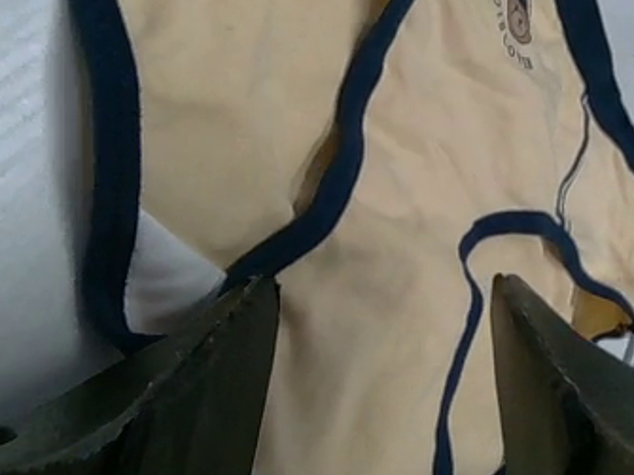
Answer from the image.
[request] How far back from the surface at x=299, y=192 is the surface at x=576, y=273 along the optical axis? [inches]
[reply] 4.8 inches
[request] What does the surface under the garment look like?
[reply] Plain and whitish-grey
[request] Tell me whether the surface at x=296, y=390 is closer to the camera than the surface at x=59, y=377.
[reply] No
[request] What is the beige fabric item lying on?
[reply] A pale, whitish surface
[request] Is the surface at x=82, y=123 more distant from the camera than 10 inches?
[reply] No
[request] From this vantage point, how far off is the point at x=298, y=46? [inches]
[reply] 6.2 inches
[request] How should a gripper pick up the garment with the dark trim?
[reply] Pinch a raised fold or edge
